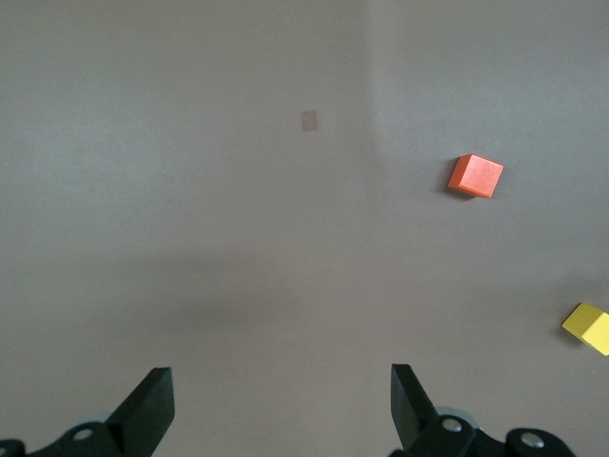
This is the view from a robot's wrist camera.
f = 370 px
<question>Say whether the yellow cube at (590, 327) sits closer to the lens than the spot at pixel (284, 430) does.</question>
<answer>yes</answer>
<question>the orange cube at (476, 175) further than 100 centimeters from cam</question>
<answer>no</answer>
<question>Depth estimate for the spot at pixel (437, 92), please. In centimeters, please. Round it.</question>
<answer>55 centimeters</answer>
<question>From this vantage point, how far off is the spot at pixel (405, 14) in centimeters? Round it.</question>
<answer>53 centimeters</answer>
